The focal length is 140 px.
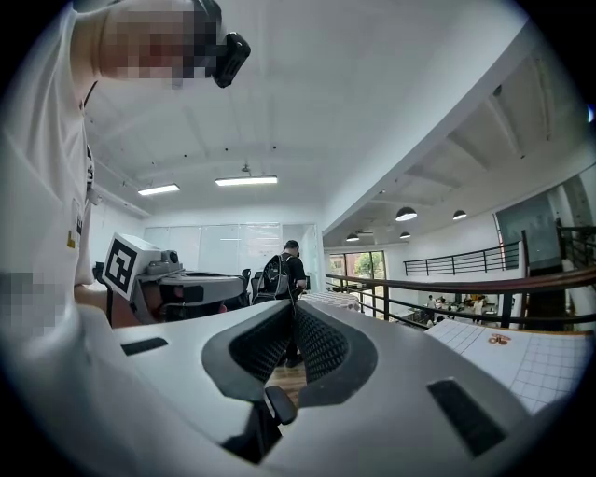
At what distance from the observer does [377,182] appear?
146.9 centimetres

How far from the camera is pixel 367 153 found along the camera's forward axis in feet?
5.152

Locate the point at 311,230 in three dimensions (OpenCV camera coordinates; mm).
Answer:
(363, -218, 3630)

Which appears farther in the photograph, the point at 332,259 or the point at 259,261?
the point at 332,259

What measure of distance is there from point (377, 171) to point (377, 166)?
58 mm

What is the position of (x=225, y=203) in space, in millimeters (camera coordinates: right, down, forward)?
(-1919, -901, 3406)

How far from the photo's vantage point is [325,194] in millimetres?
3319

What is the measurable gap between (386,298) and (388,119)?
6.607ft

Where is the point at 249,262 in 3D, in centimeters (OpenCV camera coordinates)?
(-116.7, 59.0, 327.4)

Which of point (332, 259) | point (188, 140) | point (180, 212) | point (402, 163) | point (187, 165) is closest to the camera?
point (402, 163)

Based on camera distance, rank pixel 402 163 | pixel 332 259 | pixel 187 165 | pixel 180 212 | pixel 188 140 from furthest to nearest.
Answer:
1. pixel 332 259
2. pixel 180 212
3. pixel 187 165
4. pixel 188 140
5. pixel 402 163

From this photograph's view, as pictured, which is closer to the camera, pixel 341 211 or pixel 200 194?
pixel 341 211

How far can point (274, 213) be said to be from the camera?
11.581 ft

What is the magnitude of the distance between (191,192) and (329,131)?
384.7 centimetres

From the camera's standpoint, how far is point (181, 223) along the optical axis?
3.171 meters

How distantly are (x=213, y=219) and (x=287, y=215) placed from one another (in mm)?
1958

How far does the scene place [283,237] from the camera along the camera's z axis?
3623 millimetres

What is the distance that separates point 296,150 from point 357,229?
3.932m

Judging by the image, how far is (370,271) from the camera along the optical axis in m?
5.946

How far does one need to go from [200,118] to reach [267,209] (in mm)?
2464

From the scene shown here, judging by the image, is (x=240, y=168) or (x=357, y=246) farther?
(x=357, y=246)

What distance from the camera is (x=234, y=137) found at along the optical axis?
2.198m

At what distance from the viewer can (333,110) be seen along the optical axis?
179.1cm
